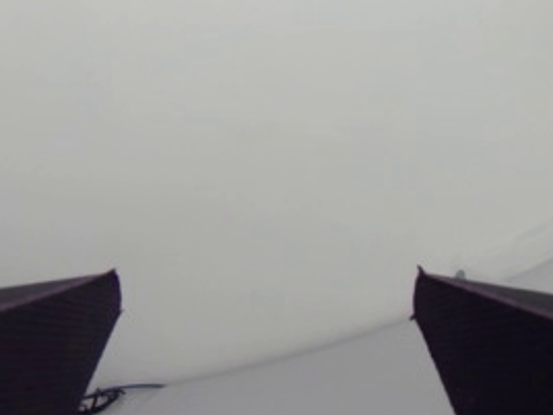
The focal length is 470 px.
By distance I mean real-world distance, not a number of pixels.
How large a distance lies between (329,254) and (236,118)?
0.275 metres

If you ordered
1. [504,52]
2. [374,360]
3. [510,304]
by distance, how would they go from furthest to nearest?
[504,52] → [374,360] → [510,304]

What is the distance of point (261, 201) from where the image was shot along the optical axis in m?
0.775

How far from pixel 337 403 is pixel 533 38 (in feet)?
2.326

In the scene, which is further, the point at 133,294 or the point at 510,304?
the point at 133,294

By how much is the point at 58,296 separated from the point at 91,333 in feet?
0.048

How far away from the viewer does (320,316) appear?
2.595 ft

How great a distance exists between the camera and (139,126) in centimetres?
76.7

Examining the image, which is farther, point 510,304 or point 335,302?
point 335,302

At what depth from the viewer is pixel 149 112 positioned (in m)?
0.763

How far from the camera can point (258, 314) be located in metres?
0.794

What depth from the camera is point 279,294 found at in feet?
2.592

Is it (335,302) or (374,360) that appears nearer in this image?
(374,360)

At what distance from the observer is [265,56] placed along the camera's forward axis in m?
0.749

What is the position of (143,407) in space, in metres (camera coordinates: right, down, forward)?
(-0.224, 0.347, 0.730)

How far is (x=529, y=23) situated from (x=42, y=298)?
906mm

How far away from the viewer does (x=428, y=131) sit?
0.758m

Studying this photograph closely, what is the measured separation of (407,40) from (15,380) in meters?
0.793

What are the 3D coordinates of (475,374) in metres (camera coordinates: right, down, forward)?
(0.037, 0.032, 0.078)

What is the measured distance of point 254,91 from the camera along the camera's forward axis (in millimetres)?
756

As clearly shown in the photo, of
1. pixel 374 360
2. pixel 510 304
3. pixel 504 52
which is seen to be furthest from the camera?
pixel 504 52

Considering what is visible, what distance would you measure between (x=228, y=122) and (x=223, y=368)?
17.01 inches

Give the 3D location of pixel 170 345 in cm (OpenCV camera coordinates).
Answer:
(-18.9, 25.1, 80.3)
